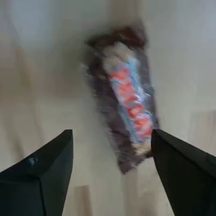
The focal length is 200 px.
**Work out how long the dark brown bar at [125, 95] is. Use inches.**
4.0 in

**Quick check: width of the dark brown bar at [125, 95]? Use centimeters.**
4.1 cm

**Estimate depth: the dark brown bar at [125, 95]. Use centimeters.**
12.5 cm

